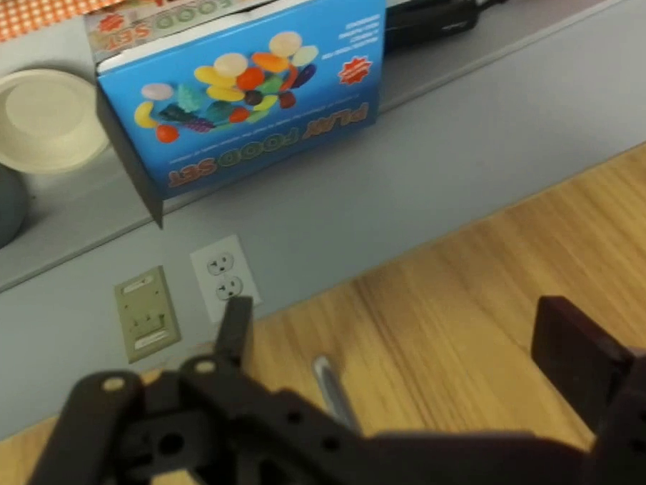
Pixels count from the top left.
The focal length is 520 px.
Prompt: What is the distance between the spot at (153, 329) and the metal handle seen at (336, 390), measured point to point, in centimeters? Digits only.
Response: 52

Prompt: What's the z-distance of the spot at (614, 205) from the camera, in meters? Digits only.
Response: 0.22

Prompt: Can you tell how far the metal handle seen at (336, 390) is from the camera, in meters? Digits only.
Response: 0.17

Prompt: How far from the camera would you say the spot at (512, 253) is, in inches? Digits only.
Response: 8

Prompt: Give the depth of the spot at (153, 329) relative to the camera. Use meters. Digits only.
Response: 0.64

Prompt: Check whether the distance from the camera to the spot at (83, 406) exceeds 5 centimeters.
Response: Yes

